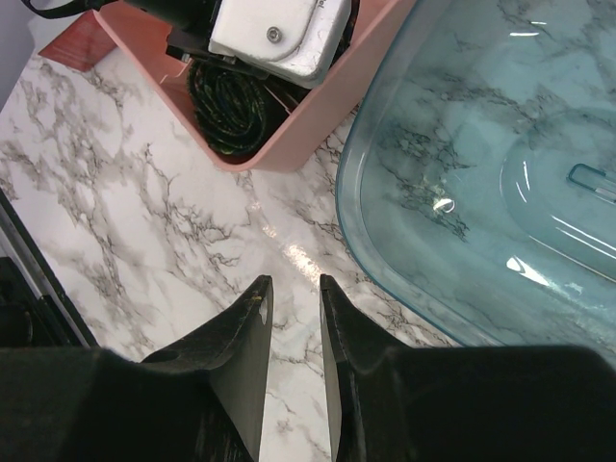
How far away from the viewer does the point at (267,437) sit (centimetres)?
The camera is 35.9 centimetres from the point at (267,437).
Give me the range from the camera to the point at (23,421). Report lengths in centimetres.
It's about 3.0 centimetres away.
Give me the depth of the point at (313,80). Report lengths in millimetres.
Maybe 154 millimetres.
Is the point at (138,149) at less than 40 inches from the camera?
yep
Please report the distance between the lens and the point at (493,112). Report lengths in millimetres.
It's 283 millimetres away.
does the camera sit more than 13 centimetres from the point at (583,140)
yep
